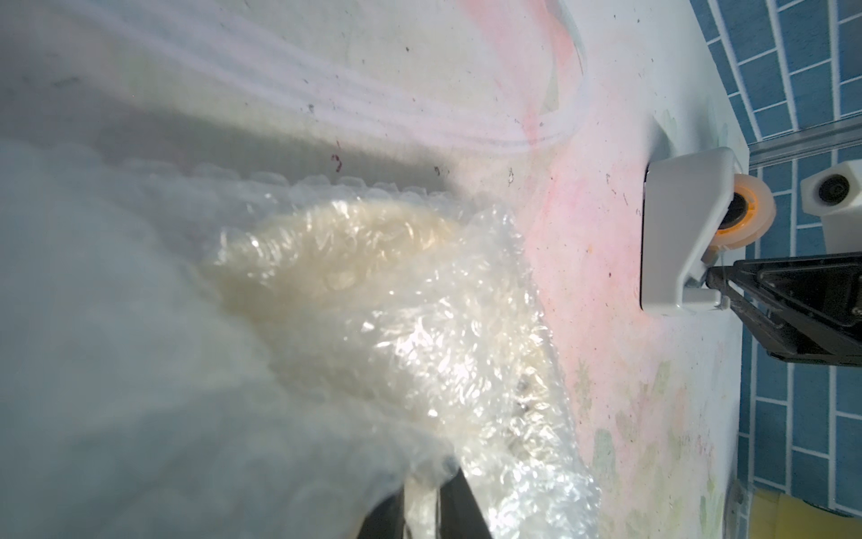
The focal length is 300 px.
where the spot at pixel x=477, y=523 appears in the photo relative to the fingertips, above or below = below
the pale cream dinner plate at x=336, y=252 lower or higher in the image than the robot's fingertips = higher
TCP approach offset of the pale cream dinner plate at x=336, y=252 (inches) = 1.0
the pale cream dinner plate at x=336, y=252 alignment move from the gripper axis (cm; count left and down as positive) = [2.8, -5.3]
